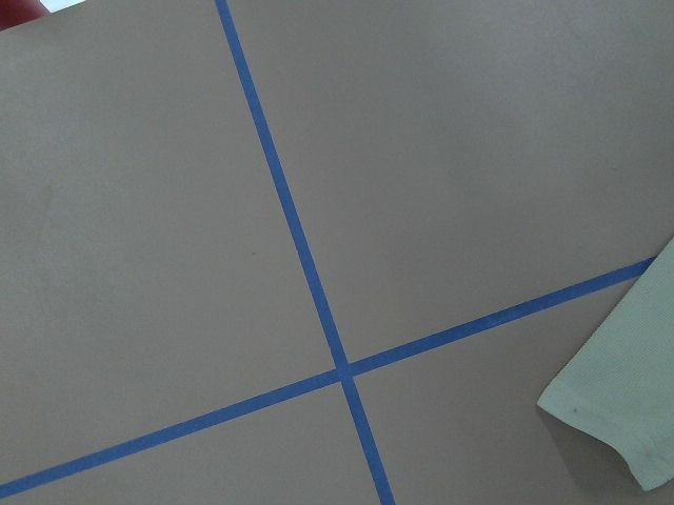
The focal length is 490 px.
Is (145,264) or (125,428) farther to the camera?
(145,264)

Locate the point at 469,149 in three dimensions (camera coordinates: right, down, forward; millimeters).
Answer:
(108, -87, 403)

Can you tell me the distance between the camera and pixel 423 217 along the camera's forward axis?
1.293 ft

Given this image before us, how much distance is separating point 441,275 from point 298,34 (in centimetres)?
24.7

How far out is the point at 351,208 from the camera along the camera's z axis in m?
0.400

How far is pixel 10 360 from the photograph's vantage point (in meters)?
0.394

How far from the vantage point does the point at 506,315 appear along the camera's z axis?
0.374 m

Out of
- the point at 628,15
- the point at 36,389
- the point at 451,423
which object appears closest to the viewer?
the point at 451,423

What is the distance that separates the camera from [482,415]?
36.1cm

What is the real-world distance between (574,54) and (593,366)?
258 mm

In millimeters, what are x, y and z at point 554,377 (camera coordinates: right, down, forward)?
(161, 90, 363)

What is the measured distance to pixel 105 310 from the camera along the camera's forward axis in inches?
15.62

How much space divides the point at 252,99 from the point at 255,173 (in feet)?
0.223

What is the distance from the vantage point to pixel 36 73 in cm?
44.6

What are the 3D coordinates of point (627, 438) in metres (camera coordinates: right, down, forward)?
(0.202, 0.128, 0.341)

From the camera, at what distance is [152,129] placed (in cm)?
42.6

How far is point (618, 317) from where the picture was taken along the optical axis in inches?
14.43

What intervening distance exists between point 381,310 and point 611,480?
0.660 ft

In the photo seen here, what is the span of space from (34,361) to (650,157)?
1.709 ft

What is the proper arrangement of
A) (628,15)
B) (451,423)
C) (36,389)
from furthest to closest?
(628,15), (36,389), (451,423)

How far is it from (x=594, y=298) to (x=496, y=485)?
157mm

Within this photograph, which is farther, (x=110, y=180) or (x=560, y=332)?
(x=110, y=180)

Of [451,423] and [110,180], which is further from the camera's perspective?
[110,180]
